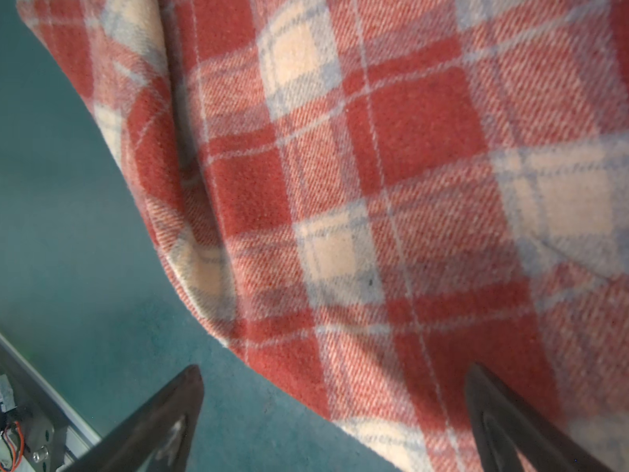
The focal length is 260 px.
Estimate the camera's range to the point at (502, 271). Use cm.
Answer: 9.4 centimeters
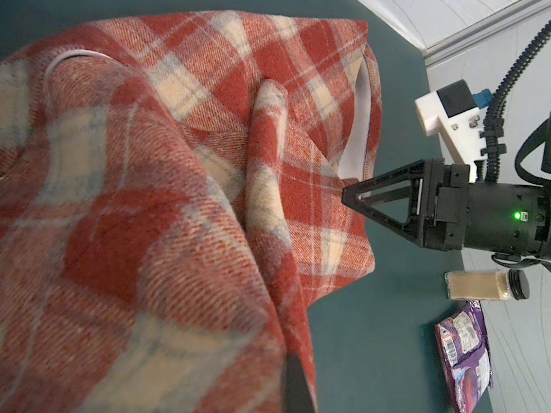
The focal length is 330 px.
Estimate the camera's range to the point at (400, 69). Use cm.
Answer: 58.3 centimeters
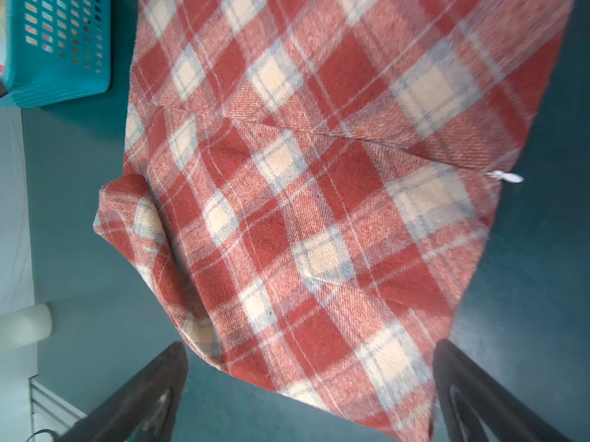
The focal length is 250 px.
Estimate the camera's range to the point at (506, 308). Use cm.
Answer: 15.8 centimeters
